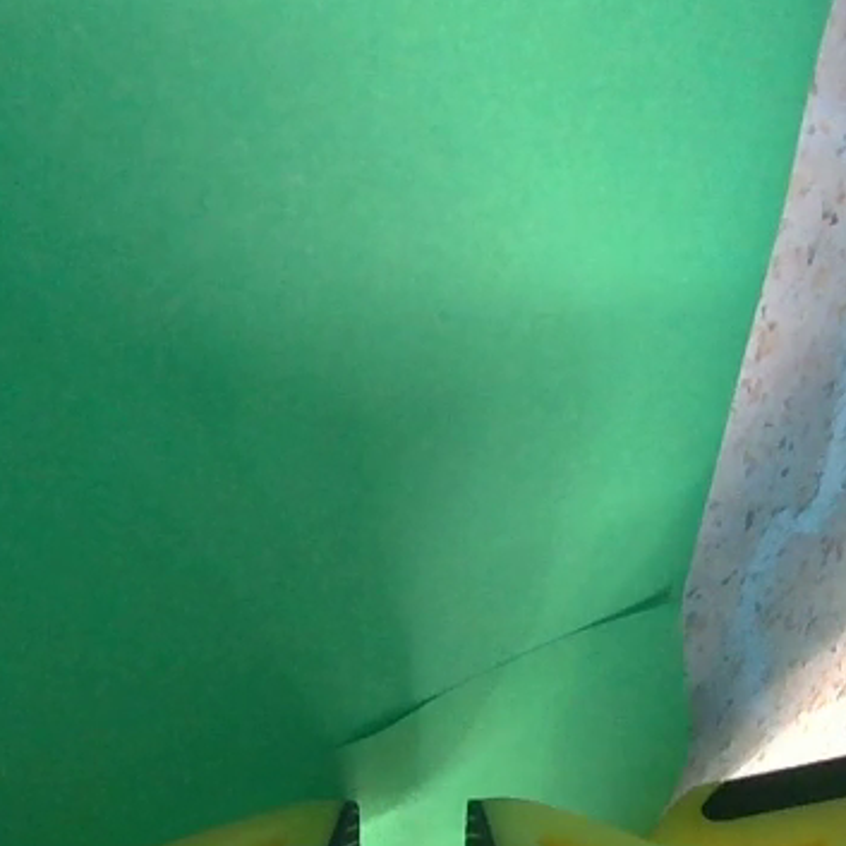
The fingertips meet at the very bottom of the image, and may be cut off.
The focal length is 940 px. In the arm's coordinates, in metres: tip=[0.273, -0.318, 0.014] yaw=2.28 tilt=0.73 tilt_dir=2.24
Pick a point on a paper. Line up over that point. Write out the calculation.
Paper: at (228, 355)
Going straight down, the gripper lands at: (376, 812)
Offset right in the picture ≈ -0.012 m
Offset up in the picture ≈ 0.052 m
Picture right, in the arm's axes = (cos(yaw), sin(yaw)) = (cos(2.28), sin(2.28)) = (-0.651, 0.759)
Picture up, in the arm's axes = (-sin(yaw), cos(yaw)) = (-0.759, -0.651)
Move = offset right × picture right + offset up × picture up = -0.012 × (-0.651, 0.759) + 0.052 × (-0.759, -0.651) = (-0.032, -0.043) m
Target = tip + move = (0.273, -0.318) + (-0.032, -0.043) = (0.241, -0.361) m
Distance to move = √((-0.032)² + (-0.043)²) = 0.054 m
Lined up before the move (within 0.02 m)? 0.054 ≥ 0.02, so no
